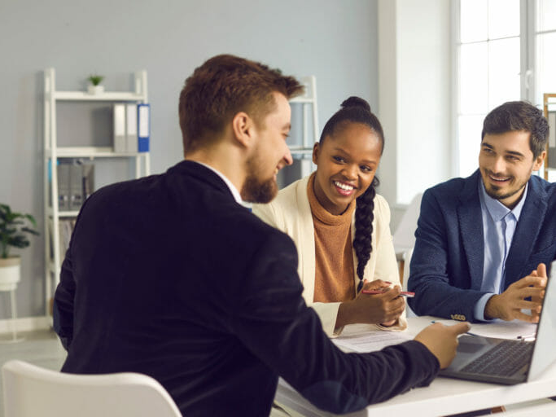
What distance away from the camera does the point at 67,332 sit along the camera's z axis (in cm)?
157

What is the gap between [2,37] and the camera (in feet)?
15.3

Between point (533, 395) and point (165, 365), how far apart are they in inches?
27.4

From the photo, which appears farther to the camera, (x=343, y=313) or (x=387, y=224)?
(x=387, y=224)

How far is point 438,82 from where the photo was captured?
5706 millimetres

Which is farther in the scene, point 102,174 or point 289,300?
point 102,174

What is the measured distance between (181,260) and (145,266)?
0.21 ft

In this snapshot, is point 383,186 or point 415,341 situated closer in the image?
point 415,341

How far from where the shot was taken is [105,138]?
4.95 m

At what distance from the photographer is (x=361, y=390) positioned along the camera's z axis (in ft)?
3.93

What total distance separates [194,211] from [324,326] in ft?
2.15

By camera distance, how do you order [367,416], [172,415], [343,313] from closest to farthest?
[172,415], [367,416], [343,313]

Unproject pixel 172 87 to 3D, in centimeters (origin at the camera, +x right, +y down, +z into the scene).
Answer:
(-73, -83, 511)

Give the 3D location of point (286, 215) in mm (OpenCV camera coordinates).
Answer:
(22, 19, 1996)

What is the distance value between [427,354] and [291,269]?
36cm

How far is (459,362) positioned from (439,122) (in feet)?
14.7

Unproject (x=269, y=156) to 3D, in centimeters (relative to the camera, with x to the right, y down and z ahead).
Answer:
(-2, -9, 135)

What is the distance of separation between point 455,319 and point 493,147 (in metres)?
0.54

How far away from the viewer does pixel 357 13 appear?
568 centimetres

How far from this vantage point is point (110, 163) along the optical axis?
499 cm

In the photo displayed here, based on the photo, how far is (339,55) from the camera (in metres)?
5.64

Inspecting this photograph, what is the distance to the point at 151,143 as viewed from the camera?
16.7ft

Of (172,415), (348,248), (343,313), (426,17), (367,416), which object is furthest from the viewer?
(426,17)
